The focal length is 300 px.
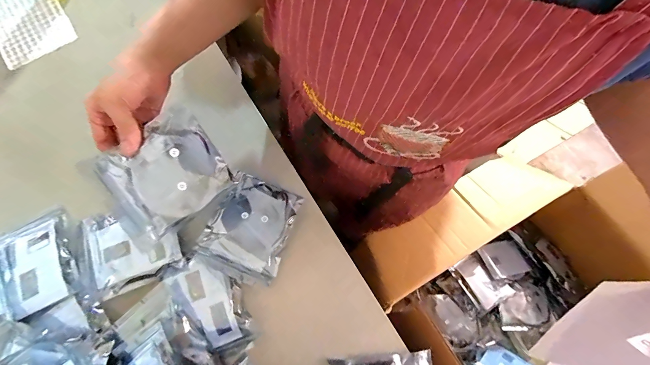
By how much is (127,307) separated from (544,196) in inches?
30.99

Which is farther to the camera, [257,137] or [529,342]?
[529,342]

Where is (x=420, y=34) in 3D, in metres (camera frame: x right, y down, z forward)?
(0.063, -0.097, 0.200)

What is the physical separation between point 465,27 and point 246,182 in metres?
0.37

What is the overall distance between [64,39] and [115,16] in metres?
0.10

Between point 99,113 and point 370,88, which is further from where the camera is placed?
point 99,113

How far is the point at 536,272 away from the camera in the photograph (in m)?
0.75

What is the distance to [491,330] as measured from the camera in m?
0.76

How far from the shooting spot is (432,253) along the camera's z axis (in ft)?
2.11

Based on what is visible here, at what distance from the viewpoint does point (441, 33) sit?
194mm

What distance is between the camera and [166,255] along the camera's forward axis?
44.4 centimetres

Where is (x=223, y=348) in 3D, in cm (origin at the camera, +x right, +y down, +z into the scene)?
(-13.8, 22.6, 41.3)

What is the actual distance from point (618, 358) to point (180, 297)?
470 millimetres

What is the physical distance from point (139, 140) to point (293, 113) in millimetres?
215

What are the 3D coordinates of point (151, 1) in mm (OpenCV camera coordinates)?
(-344, -359, 602)

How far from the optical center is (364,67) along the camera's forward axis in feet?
0.76

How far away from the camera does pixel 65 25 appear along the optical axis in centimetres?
56.1

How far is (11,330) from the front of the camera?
1.306ft

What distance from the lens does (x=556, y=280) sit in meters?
0.73

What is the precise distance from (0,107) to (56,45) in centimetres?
14.3

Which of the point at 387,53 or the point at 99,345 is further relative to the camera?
the point at 99,345

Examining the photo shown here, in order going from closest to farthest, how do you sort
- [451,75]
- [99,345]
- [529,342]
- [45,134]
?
[451,75], [99,345], [45,134], [529,342]

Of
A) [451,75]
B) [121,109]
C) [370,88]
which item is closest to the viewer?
[451,75]
